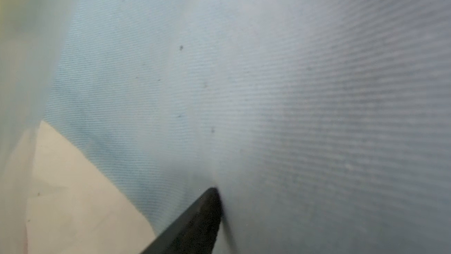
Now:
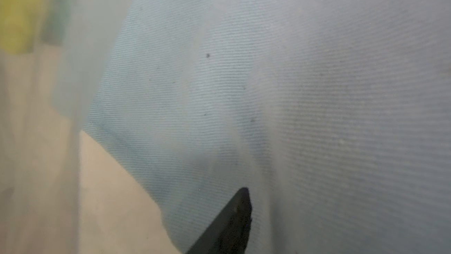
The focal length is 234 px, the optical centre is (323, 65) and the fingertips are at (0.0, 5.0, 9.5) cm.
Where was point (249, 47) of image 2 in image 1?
[218, 35]
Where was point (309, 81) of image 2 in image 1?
[295, 79]
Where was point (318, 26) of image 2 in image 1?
[297, 1]
